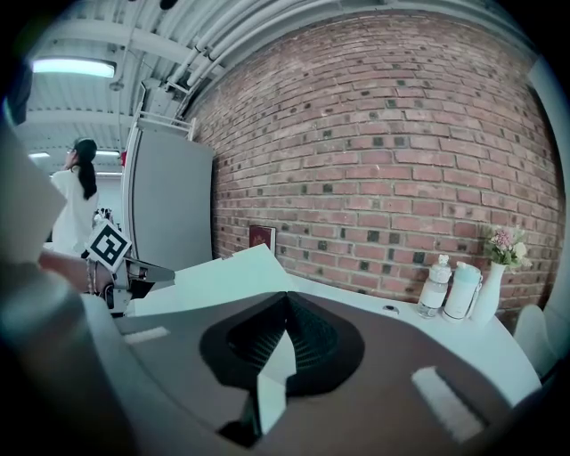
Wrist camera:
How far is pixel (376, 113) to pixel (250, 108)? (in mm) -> It's about 750 mm.
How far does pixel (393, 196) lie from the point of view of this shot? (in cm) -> Its depth is about 39.0 cm.
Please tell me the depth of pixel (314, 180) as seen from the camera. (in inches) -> Close to 21.3 in.
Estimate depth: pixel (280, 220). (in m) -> The camera is 0.647 m from pixel (280, 220).
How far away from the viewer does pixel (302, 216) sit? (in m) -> About 0.584 m.
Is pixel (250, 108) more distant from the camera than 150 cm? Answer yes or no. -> No
